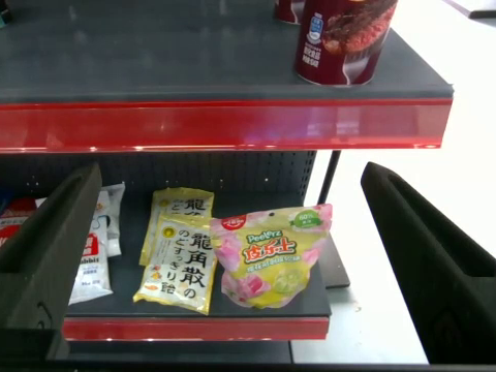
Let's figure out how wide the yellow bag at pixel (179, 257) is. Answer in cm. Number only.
11.6

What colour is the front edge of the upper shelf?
Red

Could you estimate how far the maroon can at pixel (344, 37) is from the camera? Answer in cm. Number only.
24.7

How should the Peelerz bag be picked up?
Pinch it gently without squashing the contents

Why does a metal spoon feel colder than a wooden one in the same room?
Metal conducts heat away from your hand faster than wood does.

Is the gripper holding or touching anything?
No, the gripper is open and isn't holding anything.

